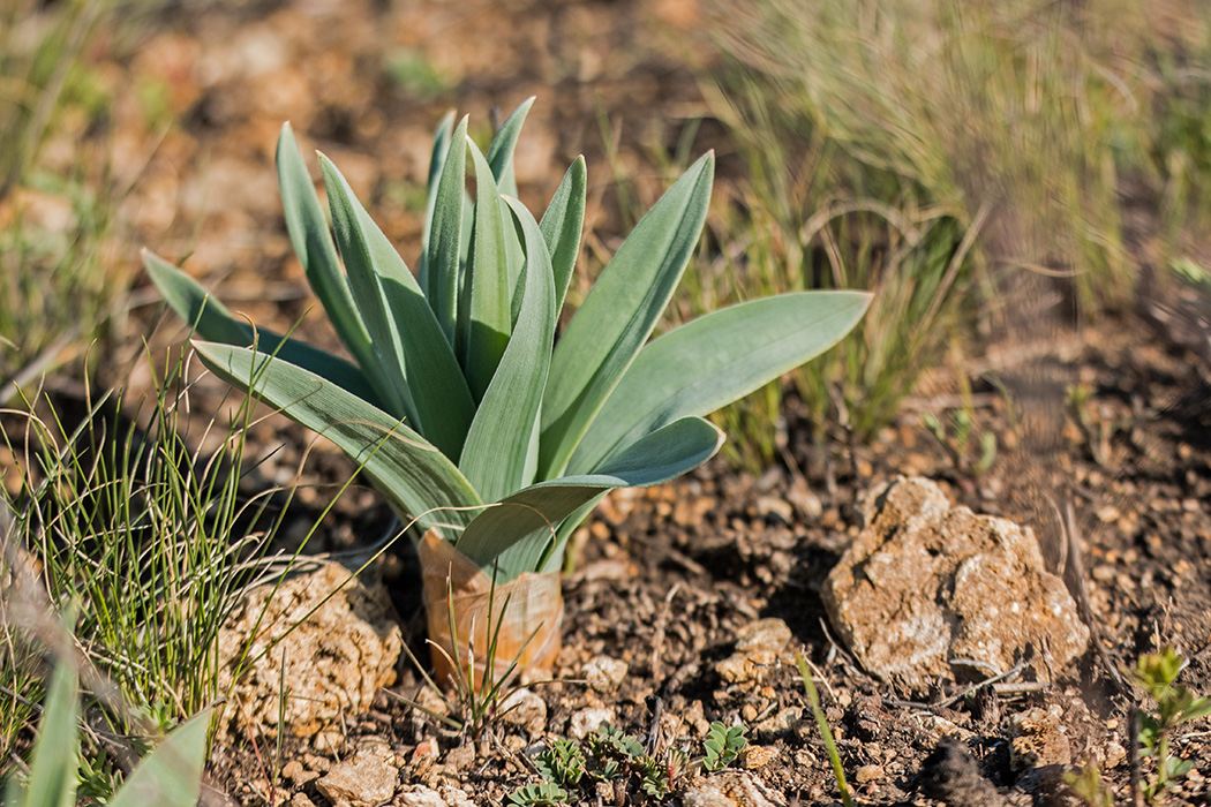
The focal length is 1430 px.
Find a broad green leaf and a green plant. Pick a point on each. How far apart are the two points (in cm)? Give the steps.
Broad green leaf: pixel (622, 314), depth ≈ 45.5 cm
Green plant: pixel (499, 363), depth ≈ 41.7 cm
Gap across the image ≈ 4.0 cm
Depth gap = 45.5 − 41.7 = 3.8 cm
Total distance = √(gap across the image² + depth gap²) = √(4.0² + 3.8²) = 5.5 cm
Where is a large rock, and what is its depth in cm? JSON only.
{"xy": [946, 591], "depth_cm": 48.3}
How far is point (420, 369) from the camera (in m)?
0.443
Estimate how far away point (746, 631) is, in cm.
50.7
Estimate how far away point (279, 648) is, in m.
0.478
